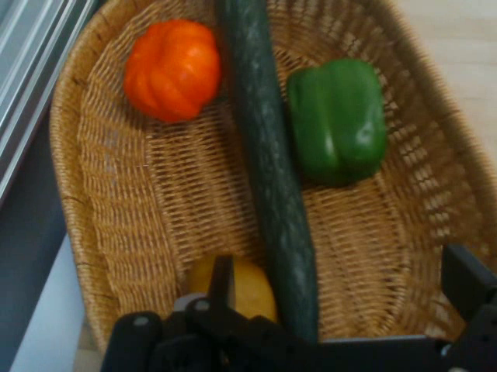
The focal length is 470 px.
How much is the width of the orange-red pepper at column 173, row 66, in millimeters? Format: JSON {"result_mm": 72}
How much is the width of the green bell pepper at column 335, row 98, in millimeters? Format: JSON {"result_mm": 61}
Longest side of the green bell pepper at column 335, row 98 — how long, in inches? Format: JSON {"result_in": 3.4}
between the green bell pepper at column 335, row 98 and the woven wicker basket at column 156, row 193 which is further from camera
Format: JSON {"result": "woven wicker basket"}
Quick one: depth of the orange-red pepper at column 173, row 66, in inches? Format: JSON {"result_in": 13.2}
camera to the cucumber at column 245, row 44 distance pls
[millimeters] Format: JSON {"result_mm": 326}
